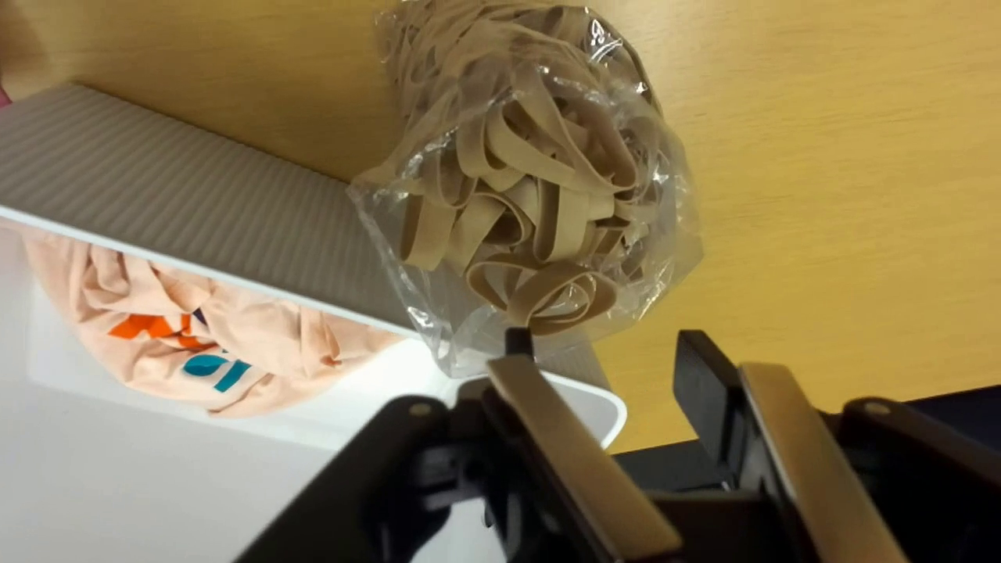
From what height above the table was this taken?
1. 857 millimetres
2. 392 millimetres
2
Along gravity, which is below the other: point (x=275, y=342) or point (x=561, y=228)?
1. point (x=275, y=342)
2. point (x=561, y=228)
1
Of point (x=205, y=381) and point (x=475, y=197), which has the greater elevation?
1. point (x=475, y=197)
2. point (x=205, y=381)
1
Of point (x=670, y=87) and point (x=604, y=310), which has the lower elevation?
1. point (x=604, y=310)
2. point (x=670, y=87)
2
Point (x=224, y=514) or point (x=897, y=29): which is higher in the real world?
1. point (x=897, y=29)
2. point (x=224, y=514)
2
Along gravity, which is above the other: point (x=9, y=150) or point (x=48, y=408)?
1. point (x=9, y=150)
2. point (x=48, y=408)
1
